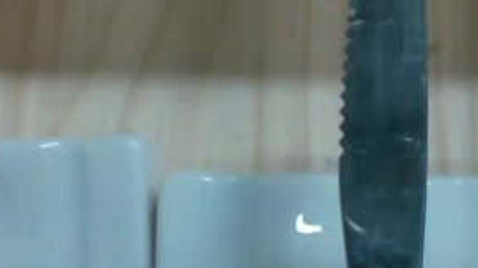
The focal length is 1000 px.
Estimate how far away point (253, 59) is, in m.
0.311
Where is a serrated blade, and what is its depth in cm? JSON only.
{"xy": [385, 138], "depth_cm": 16.8}
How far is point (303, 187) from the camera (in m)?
0.276
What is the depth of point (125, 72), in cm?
31.3
